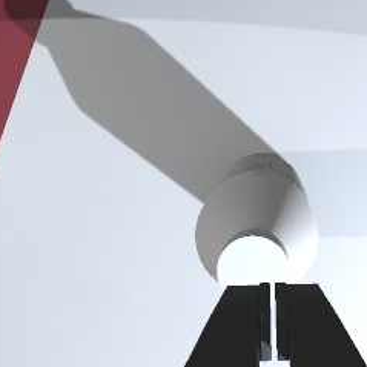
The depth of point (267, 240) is 21.6cm.
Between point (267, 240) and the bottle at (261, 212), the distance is 3.2cm.
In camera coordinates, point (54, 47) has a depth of 41.4cm.
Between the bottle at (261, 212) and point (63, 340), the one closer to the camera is the bottle at (261, 212).
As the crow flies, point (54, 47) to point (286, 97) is 17.3cm.
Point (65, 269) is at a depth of 43.9cm.
